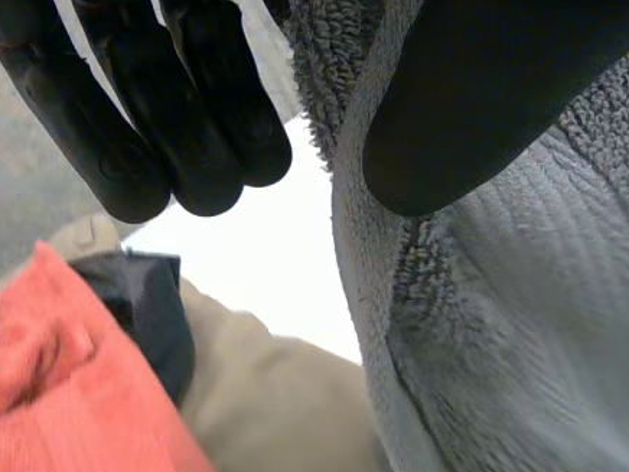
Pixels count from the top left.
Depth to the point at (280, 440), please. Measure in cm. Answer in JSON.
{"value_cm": 29.7}
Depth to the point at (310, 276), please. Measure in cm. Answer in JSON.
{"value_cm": 44.5}
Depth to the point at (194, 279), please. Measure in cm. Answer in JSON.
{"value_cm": 52.2}
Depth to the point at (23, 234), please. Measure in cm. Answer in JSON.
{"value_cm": 61.0}
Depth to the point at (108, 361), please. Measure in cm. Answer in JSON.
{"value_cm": 34.6}
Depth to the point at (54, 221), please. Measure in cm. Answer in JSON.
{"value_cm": 62.1}
